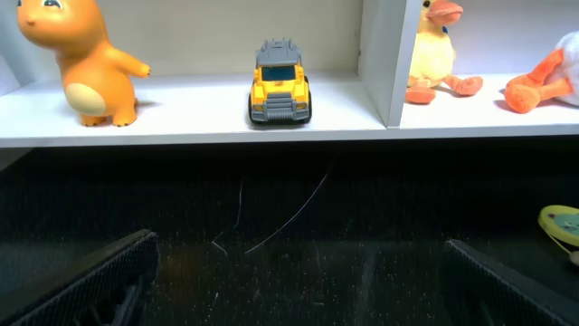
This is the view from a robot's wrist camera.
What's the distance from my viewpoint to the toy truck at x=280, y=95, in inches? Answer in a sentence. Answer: The z-distance from the camera to the toy truck at x=280, y=95 is 10.8 inches.
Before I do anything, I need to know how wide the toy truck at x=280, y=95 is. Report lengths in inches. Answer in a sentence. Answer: The physical width of the toy truck at x=280, y=95 comes out to 2.1 inches.
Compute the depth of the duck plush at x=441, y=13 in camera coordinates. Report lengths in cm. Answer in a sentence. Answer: The camera is separated from the duck plush at x=441, y=13 by 31.1 centimeters.
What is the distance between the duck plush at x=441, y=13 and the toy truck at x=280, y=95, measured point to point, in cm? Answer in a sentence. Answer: Taking depth into account, the duck plush at x=441, y=13 and the toy truck at x=280, y=95 are 20.0 centimeters apart.
